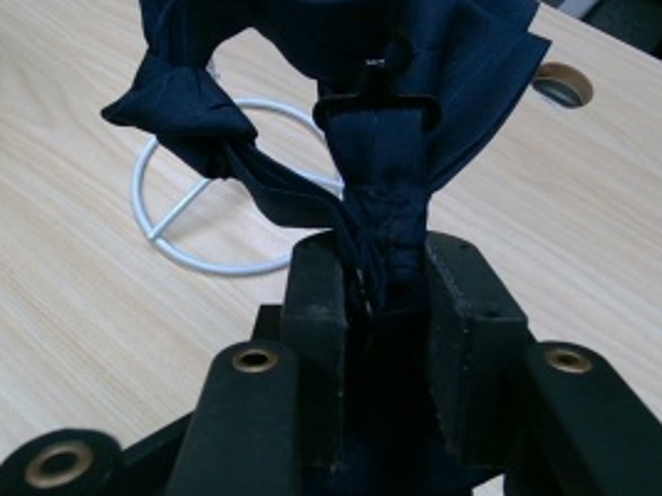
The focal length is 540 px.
Input: Depth of the surface at (95, 398) minus depth of the surface at (224, 11) (cm)?
Output: Something like 17.9cm.
Input: Is the surface at (631, 78) more remote from the camera than the surface at (35, 293)? (Y/N)
Output: Y.
Input: For the log: distance between the surface at (631, 78) and the surface at (58, 375) (cm)?
Output: 45.5cm
Input: From the camera's point of view, is the surface at (115, 323) more than 50cm away? (Y/N)
Output: N.
Input: Camera distance of the surface at (516, 251) (cm)?
Output: Estimated at 33.9cm.
Input: Report the depth value at the surface at (58, 375). Give it in cm.
Output: It's about 28.2cm away.
